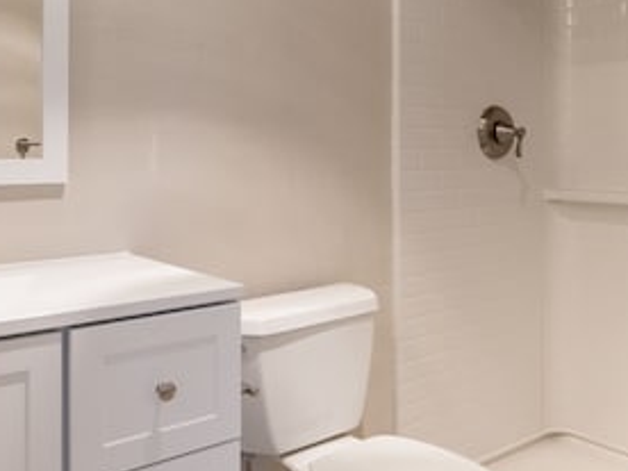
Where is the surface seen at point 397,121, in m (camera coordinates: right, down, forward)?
(0.25, -0.34, 2.00)

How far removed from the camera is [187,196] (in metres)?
1.59

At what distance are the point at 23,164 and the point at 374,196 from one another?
3.20 ft

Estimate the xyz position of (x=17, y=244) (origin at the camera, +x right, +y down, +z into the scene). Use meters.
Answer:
(-0.58, 0.01, 1.36)

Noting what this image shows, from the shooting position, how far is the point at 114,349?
1.03 meters

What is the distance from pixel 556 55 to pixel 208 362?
1.92 meters

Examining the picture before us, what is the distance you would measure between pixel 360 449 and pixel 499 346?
0.95 metres

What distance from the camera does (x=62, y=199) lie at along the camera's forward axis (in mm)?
1408

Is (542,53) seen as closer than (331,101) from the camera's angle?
No

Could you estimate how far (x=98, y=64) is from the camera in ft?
4.68

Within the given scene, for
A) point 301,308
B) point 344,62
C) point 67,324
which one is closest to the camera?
point 67,324

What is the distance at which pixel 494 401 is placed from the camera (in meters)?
2.38

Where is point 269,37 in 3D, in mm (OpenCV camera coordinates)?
(-111, -502, 1697)

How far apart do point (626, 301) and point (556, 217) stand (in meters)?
0.38

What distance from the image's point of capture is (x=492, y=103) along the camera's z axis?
2.25 meters

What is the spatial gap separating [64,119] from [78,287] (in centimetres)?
41

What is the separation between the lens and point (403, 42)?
1985 mm

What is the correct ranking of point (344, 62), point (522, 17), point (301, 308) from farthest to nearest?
point (522, 17), point (344, 62), point (301, 308)

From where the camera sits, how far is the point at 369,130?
1.94m

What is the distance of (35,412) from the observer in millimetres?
970

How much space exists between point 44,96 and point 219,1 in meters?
0.48

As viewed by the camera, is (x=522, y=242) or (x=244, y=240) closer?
(x=244, y=240)

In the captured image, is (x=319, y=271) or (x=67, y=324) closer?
(x=67, y=324)
